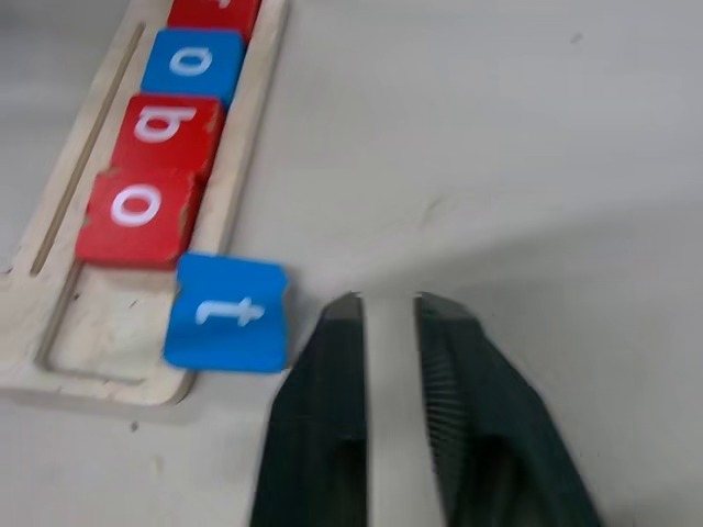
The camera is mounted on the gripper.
- the blue block at (x=227, y=324)/the top red block at (x=233, y=17) farther from lens: The top red block
- true width of the blue block at (x=227, y=324): 3cm
- the top red block at (x=233, y=17) → the blue block at (x=227, y=324) length: 12cm
